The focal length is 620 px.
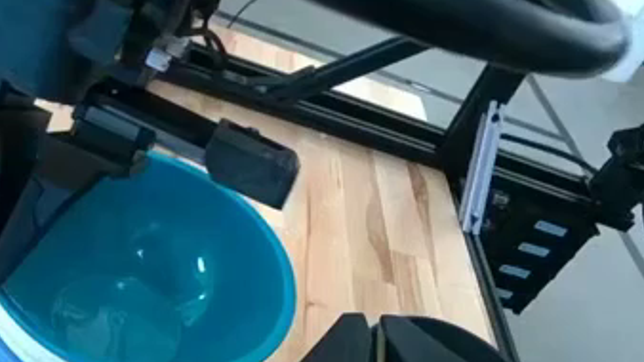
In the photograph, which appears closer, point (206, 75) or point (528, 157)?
point (206, 75)

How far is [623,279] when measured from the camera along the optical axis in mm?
2363

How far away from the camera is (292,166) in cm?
21.5

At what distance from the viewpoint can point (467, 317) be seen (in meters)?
0.563

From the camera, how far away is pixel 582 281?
2.248m

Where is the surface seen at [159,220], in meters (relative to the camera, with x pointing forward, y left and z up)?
(0.331, 0.088, -0.021)

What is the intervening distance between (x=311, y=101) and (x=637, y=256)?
2.295m

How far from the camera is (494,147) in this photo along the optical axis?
27.62 inches

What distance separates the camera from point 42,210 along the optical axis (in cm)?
22.4

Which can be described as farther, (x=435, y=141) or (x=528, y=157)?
(x=528, y=157)

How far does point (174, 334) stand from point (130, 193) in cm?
7.9

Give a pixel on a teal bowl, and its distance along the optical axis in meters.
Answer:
(151, 273), 0.337 meters

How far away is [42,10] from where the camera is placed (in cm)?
15.5

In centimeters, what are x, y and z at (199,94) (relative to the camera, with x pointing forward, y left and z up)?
(67.7, 13.3, 9.3)

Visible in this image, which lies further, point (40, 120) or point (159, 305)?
point (159, 305)

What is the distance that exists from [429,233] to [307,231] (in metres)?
0.147

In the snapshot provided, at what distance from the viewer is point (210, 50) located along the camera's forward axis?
2.263 feet

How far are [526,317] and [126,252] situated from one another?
1833mm
